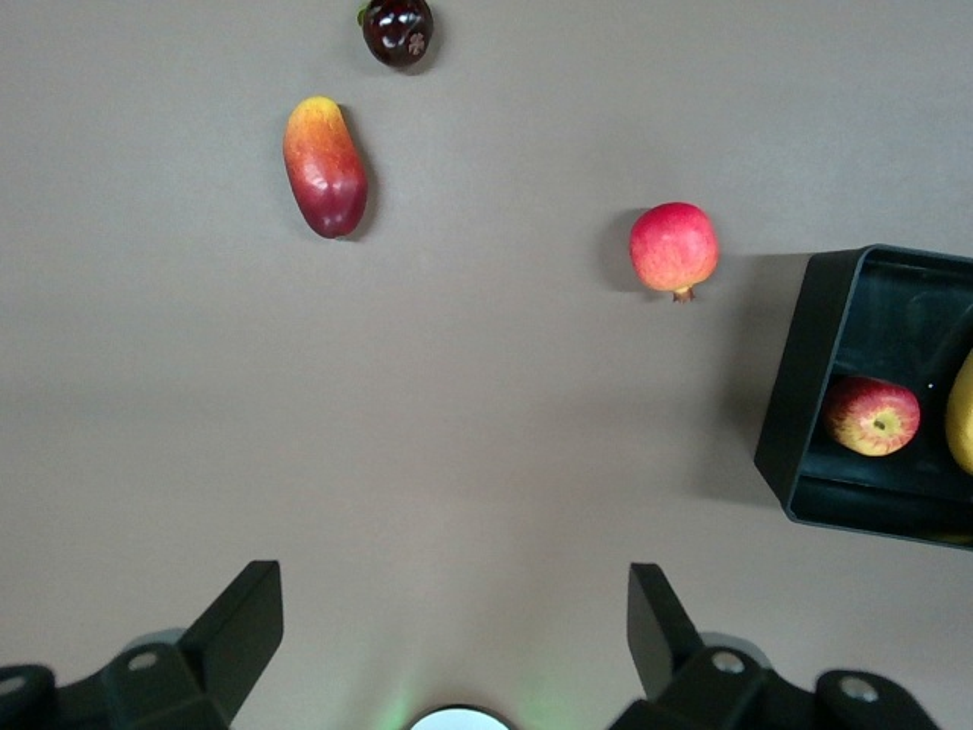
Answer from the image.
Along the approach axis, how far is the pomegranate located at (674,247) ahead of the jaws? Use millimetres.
The pomegranate located at (674,247): 342 mm.
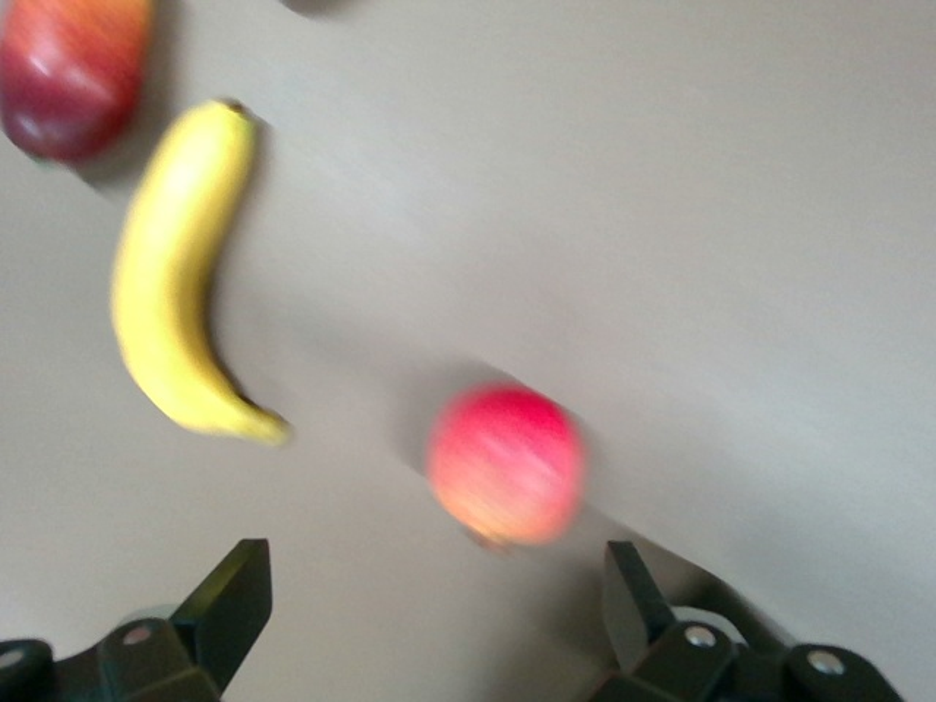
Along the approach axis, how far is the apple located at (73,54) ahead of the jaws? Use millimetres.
The apple located at (73,54): 137 mm.
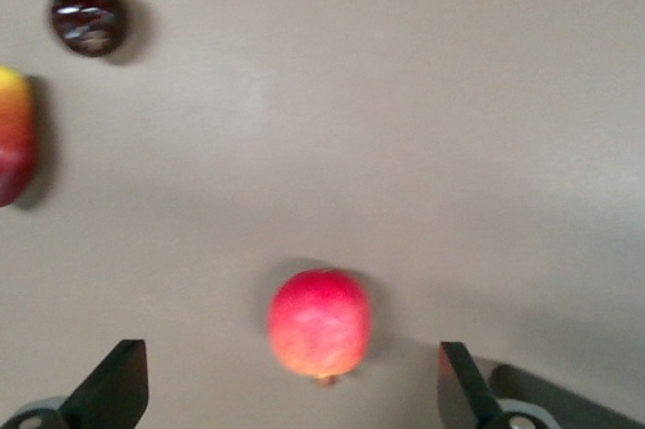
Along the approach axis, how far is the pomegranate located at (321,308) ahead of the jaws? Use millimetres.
The pomegranate located at (321,308): 174 mm.
